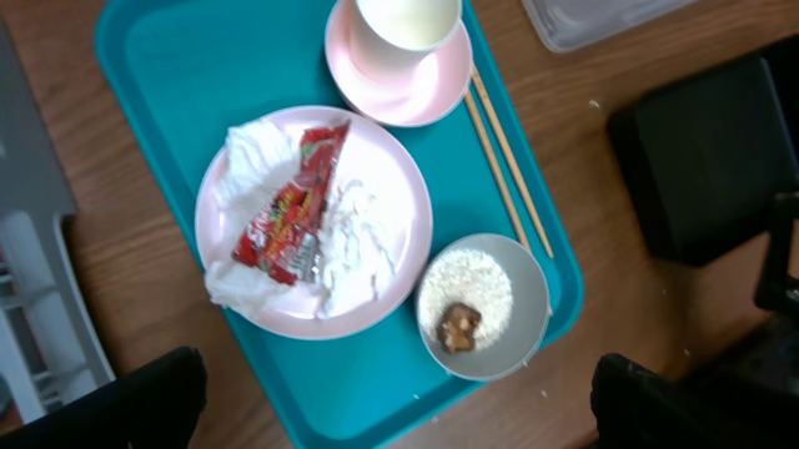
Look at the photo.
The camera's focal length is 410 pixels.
From the fingertips, how far forward (along the gripper axis) is the grey dish rack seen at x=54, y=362? 10.6 centimetres
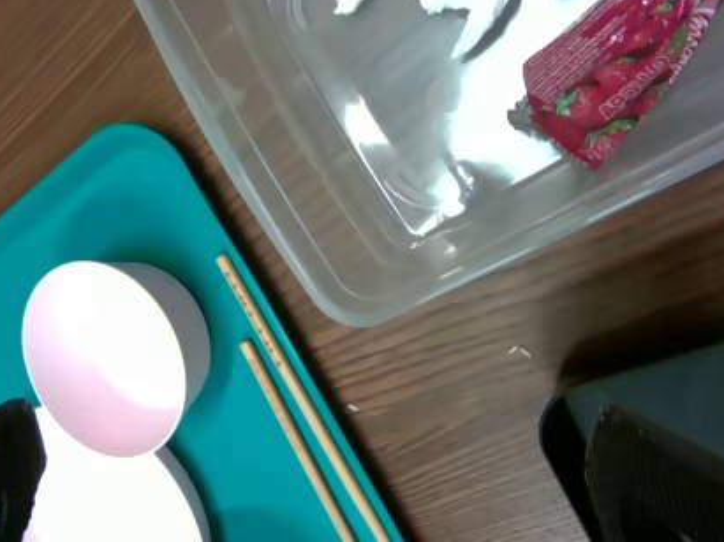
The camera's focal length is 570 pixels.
From the fingertips, how far forward (along the gripper axis) is the wooden stick seen at x=265, y=331? 20.3 centimetres
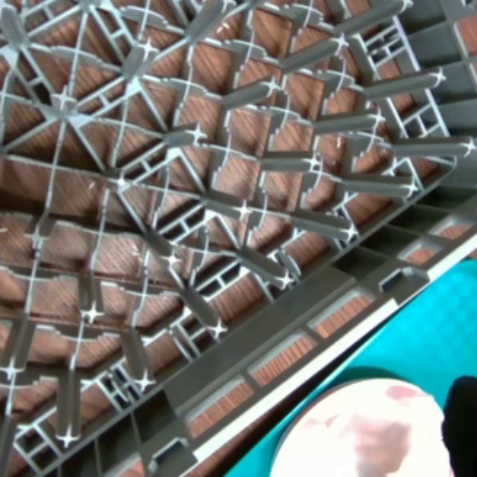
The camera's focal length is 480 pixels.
From the fingertips, how far forward (along the gripper axis) is the round pale pink plate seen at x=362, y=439? 22.2 centimetres
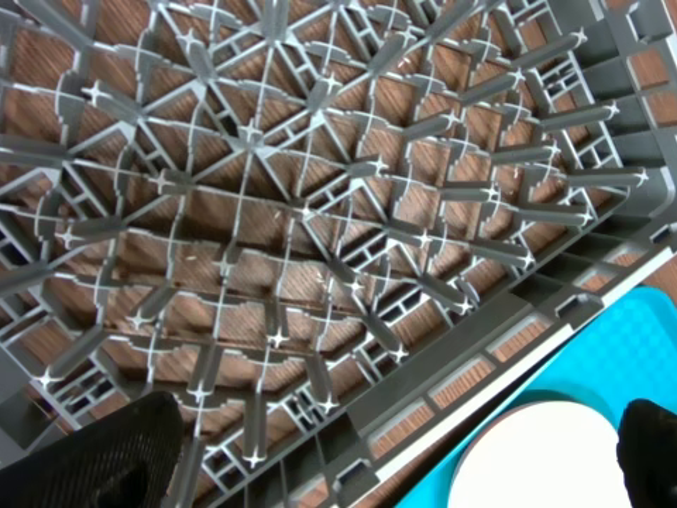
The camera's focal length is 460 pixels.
From the fingertips, how far forward (along the gripper axis) is the grey dish rack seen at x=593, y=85? 33.3 centimetres
